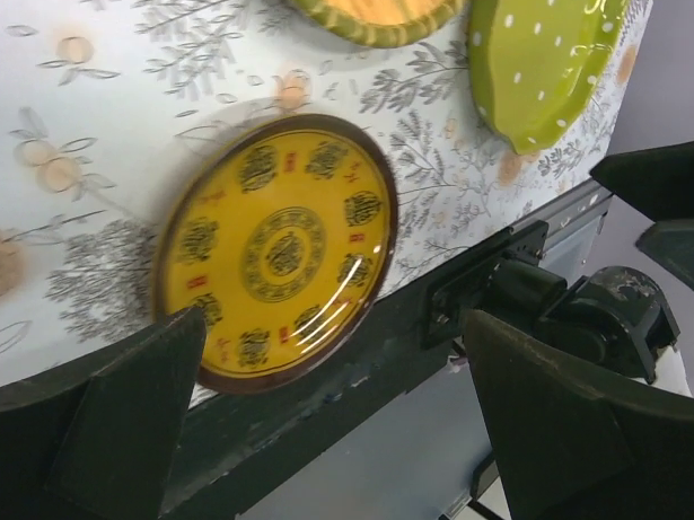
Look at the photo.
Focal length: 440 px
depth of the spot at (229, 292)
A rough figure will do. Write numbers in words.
Twenty-two centimetres
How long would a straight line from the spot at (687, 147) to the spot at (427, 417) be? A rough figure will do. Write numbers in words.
Thirty-six centimetres
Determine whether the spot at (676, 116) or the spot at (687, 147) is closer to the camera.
The spot at (687, 147)
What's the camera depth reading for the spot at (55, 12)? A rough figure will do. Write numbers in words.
Fourteen centimetres
